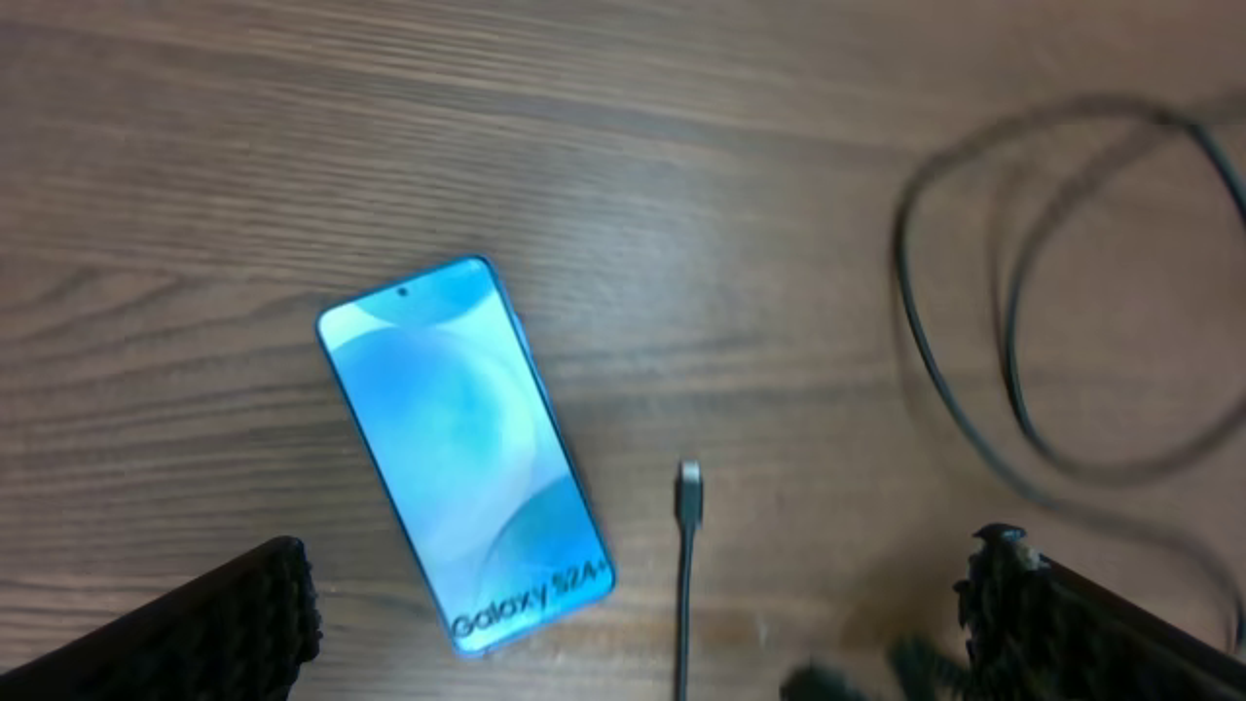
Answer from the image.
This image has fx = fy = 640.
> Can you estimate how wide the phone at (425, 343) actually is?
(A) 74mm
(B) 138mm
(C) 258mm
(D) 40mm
(A)
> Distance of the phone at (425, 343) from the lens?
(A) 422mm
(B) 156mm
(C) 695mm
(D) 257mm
(D)
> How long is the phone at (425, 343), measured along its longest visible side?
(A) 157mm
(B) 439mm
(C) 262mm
(A)
